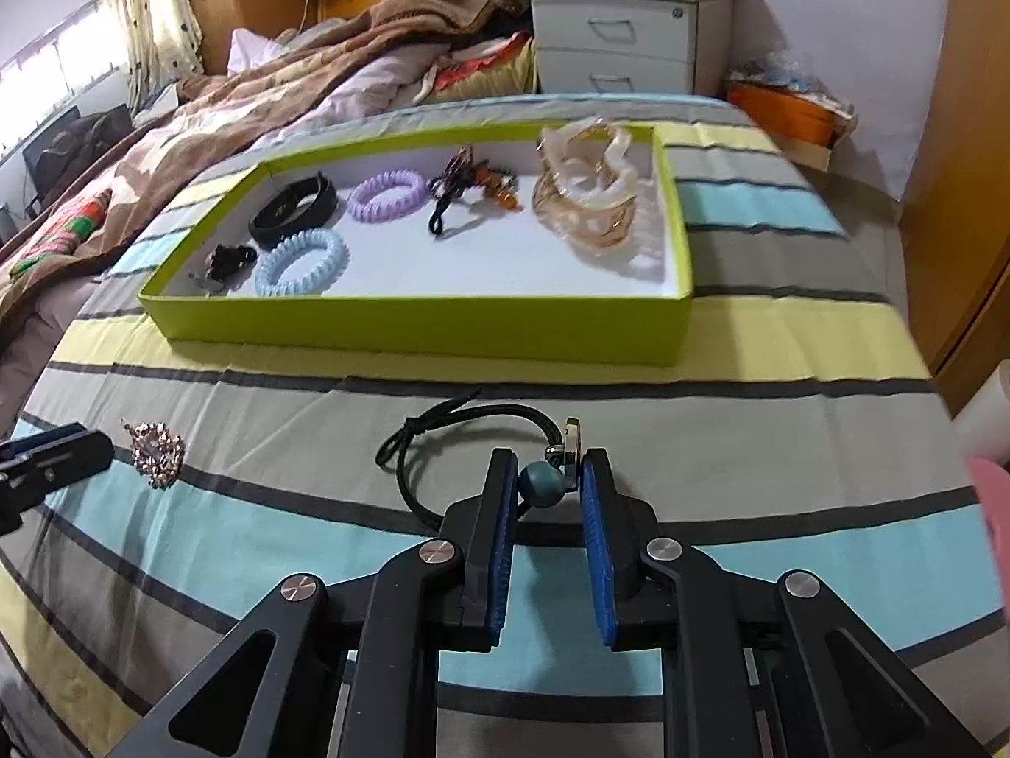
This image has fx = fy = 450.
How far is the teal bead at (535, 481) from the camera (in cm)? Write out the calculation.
True size ≈ 1.3 cm
Edge pixels: (521, 470), (560, 500)
Size in the image = √((560 − 521)² + (500 − 470)²) = 49 px
Distance from the camera = focal length × true size / size in the image = 450 × 1.3 / 49 = 11.9 cm
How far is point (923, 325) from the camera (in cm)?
66.4
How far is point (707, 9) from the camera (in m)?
0.723
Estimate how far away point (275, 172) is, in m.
0.271
